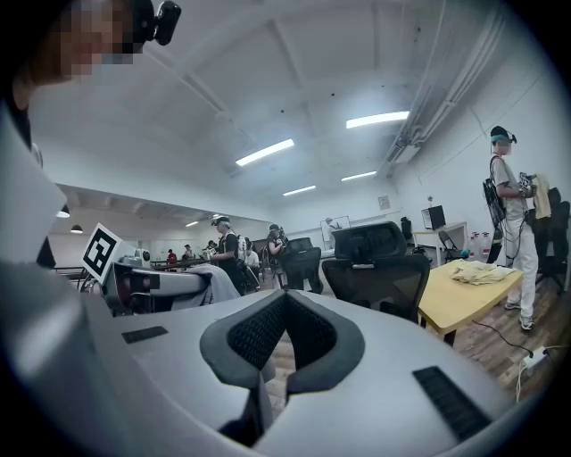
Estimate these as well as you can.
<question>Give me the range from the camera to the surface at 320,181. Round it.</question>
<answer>5.1 m.</answer>
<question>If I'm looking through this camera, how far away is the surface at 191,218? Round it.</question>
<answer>4.9 m.</answer>
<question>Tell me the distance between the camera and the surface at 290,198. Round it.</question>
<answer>5.7 m.</answer>
